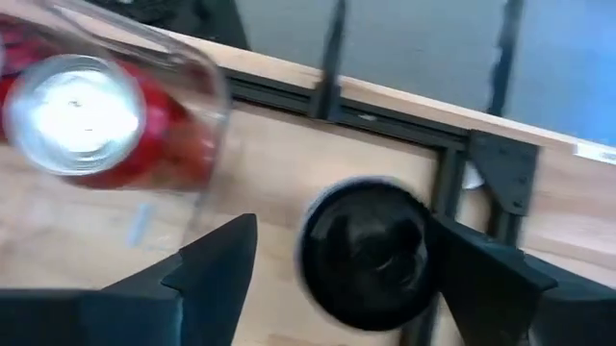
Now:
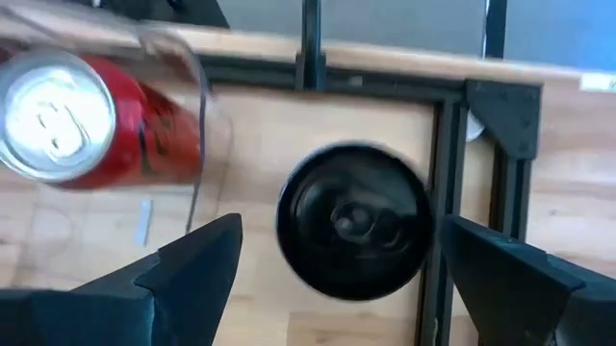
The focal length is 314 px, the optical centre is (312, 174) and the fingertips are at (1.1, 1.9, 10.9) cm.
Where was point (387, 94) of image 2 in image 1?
[394, 133]
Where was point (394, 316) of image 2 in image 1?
out of view
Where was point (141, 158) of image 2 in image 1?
[156, 163]
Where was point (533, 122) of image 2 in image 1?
[528, 181]
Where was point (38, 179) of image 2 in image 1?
[55, 172]
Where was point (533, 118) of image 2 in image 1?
[528, 177]
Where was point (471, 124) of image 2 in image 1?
[471, 174]
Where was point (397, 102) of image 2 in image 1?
[402, 142]
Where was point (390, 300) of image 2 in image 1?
[372, 339]
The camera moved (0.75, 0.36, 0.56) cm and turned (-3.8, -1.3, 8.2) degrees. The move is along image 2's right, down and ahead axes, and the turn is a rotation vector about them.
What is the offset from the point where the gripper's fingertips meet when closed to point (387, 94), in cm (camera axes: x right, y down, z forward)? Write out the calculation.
In image 1: (394, 133)
Lens distortion: small
Without the rotation = (394, 133) rotated by (3.8, 1.3, -8.2) degrees = (394, 99)
Parallax in x = 394 - 387 = 7 px, too small to triangulate
Estimated depth ~ 24.8 cm
Right of the camera = (x - centre x) * depth / focal length = (387 - 312) * 24.8 / 314 = 5.9 cm
Down from the camera = (y - centre y) * depth / focal length = (94 - 174) * 24.8 / 314 = -6.3 cm
Offset = (right, down, depth) - fingertips = (5.9, -6.3, 24.8) - (1.1, 1.9, 10.9) = (4.8, -8.2, 13.9) cm
Would the fingertips close on that exact spot? no
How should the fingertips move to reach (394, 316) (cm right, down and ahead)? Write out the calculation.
In image 1: out of view, so can't triangulate
Estimated depth ~ 25.7 cm
Right of the camera ~ 6.7 cm
Down from the camera ~ 11.8 cm
Offset = (right, down, depth) - fingertips = (6.7, 11.8, 25.7) - (1.1, 1.9, 10.9) = (5.6, 9.9, 14.8) cm
Would the fingertips close on that exact spot? no
